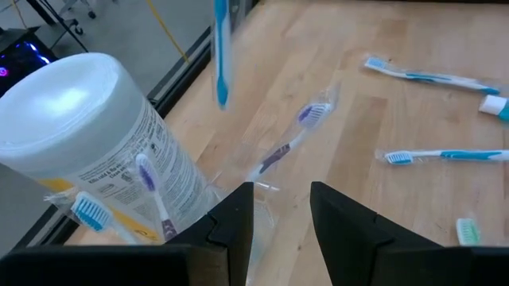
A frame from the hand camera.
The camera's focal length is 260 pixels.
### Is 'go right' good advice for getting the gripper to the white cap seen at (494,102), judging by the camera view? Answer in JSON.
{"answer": "yes"}

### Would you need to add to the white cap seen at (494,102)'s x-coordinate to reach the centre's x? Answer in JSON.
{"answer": "no"}

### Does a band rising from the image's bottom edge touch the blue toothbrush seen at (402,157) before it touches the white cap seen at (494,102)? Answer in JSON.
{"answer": "yes"}

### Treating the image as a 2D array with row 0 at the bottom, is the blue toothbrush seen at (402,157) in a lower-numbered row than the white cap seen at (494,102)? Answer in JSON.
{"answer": "yes"}

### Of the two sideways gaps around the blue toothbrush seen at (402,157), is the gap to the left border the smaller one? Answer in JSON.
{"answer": "no"}

